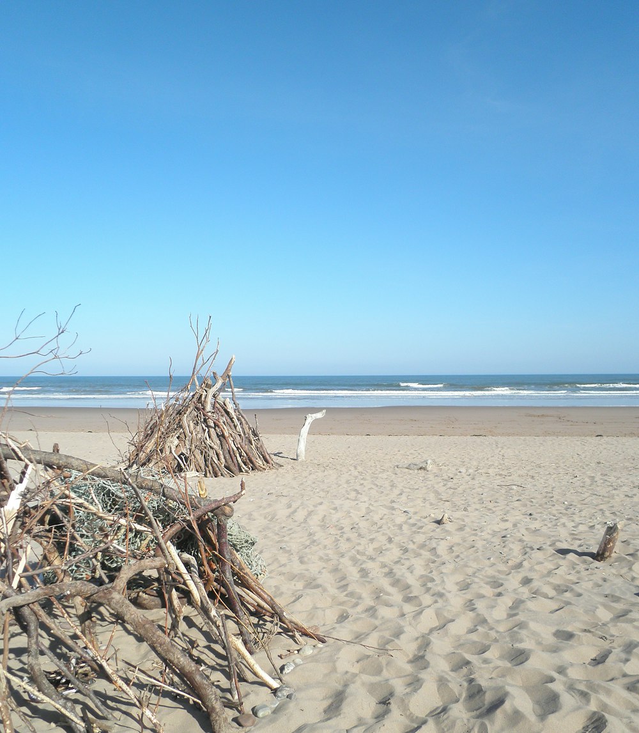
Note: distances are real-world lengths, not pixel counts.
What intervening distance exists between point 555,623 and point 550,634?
0.17 meters

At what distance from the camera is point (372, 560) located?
4266 millimetres

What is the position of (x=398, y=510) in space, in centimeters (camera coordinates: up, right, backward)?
(-154, 84, -579)

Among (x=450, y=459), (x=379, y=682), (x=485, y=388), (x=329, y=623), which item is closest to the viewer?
(x=379, y=682)

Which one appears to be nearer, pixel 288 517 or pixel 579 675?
pixel 579 675

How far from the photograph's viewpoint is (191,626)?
9.55 ft

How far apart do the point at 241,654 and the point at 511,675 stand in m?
1.27

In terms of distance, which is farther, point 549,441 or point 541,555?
point 549,441

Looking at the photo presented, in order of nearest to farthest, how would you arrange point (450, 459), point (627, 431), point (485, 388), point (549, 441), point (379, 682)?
point (379, 682), point (450, 459), point (549, 441), point (627, 431), point (485, 388)

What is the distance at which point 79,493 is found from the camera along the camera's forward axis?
2830 mm

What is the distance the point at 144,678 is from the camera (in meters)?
2.42

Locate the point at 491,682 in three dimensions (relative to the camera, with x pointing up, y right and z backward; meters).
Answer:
(-1.44, 0.79, -2.48)

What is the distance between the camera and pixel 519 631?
2.99 m

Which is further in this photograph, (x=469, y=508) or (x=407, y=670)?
(x=469, y=508)

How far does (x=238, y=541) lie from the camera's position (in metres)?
3.06

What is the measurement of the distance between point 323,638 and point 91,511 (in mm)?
1414

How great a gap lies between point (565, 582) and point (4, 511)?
3.48 m

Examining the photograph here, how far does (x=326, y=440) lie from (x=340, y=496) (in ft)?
20.0

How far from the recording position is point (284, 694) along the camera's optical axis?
2.41 m

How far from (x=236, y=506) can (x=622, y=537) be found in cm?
386

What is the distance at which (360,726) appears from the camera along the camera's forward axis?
222cm

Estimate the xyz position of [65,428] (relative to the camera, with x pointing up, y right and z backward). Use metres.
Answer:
(-1.78, -7.28, -15.52)

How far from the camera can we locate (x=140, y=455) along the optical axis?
696 cm
